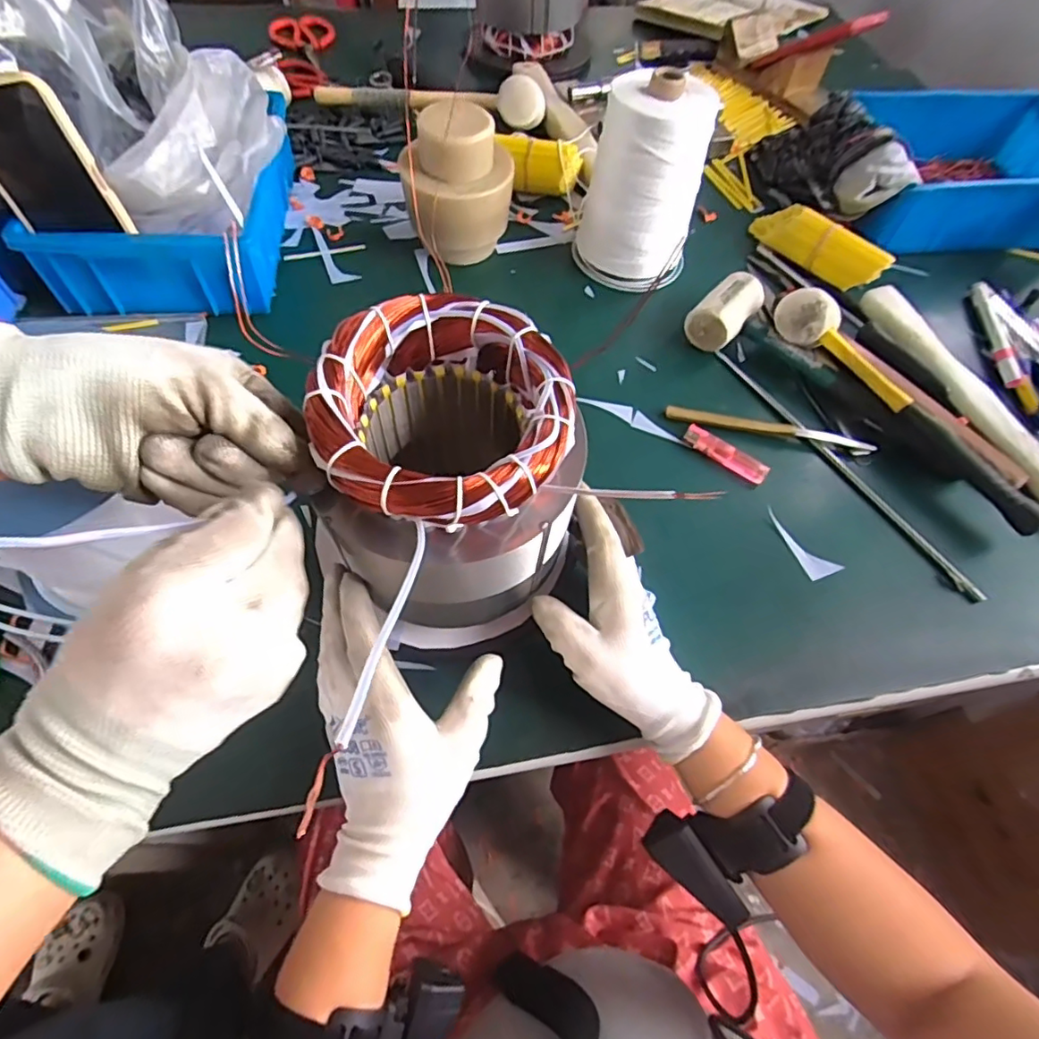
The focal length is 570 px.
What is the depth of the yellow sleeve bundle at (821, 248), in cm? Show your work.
Edges: (762, 215), (875, 280)
Actual size across the line of sight ≈ 14.4 cm
Size in the image = √((875 − 762)² + (280 − 215)²) = 130 px
Distance from the camera = focal length × actual size / size in the image = 570 × 14.4 / 130 = 63.1 cm
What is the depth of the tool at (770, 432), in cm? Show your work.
Edges: (664, 410), (877, 448)
Actual size across the line of sight ≈ 19.9 cm
Size in the image = √((877 − 664)² + (448 − 410)²) = 216 px
Distance from the camera = focal length × actual size / size in the image = 570 × 19.9 / 216 = 52.5 cm
